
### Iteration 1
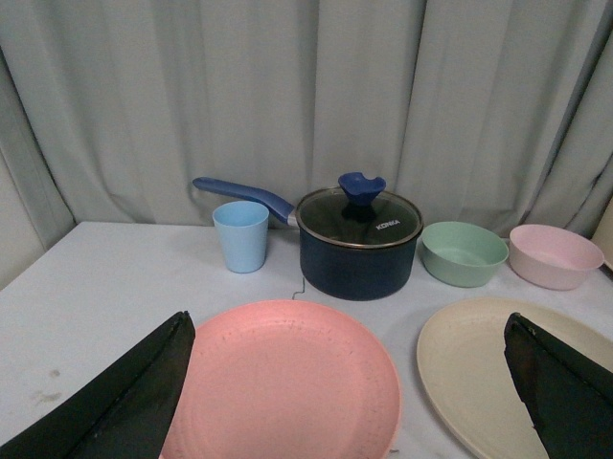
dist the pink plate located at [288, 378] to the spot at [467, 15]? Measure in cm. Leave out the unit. 46.1
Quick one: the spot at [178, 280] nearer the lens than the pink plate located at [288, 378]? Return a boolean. false
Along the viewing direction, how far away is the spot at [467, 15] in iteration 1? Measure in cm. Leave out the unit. 44.8

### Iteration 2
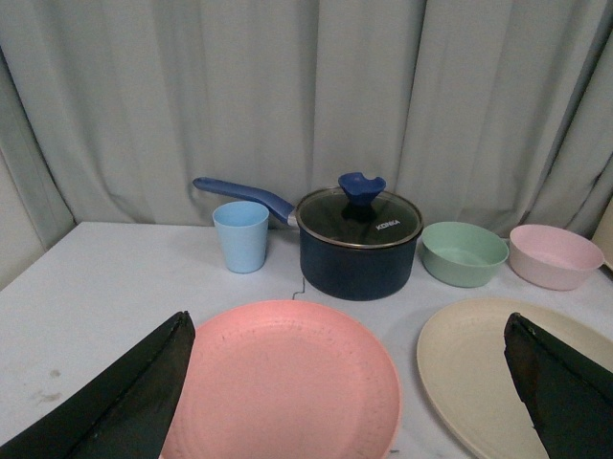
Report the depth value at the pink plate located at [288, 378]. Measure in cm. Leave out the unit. 39.4
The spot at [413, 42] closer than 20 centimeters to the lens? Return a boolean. false
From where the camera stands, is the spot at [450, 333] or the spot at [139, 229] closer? spot at [450, 333]
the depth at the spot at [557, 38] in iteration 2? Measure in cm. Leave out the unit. 47.6

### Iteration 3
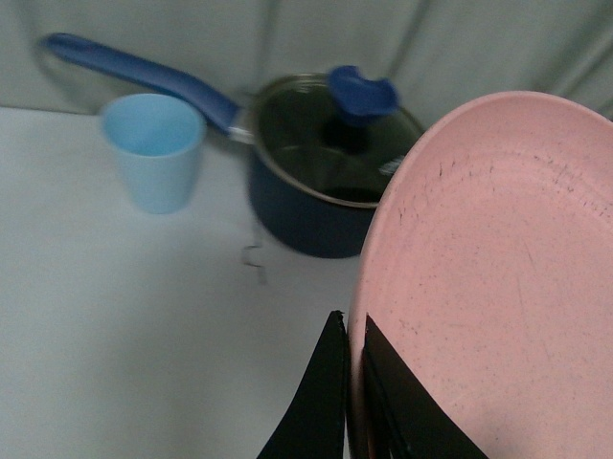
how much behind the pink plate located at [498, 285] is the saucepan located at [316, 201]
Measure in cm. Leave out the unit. 15.0
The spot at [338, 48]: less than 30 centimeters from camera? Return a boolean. false

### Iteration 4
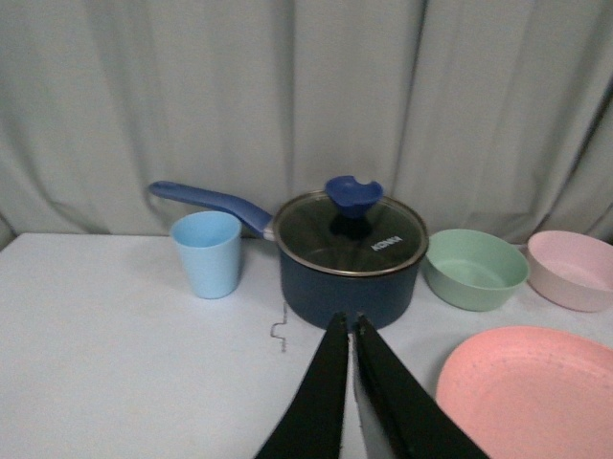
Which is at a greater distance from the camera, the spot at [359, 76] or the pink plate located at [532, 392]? spot at [359, 76]
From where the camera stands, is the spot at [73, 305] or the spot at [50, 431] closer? spot at [50, 431]
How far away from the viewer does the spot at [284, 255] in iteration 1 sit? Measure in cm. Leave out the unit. 60.0
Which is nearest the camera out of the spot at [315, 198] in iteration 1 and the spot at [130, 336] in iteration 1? spot at [130, 336] in iteration 1
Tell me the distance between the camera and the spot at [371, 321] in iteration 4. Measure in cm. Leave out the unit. 40.9
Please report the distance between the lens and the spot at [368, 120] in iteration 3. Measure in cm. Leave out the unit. 30.9
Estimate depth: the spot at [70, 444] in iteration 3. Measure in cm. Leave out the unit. 24.1
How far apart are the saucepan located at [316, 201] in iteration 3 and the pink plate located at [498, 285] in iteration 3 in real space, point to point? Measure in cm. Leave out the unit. 17.0
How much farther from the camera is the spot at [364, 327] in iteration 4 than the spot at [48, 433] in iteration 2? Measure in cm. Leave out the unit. 3.0
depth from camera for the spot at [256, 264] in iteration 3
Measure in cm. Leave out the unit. 34.9
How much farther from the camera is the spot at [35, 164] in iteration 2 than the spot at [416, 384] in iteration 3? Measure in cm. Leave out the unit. 49.4
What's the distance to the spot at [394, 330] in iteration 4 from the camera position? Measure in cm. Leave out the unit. 42.4
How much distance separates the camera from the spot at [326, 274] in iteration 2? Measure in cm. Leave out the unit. 50.3
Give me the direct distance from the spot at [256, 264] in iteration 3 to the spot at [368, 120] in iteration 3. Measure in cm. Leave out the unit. 15.8
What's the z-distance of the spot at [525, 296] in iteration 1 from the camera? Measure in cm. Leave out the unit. 52.2
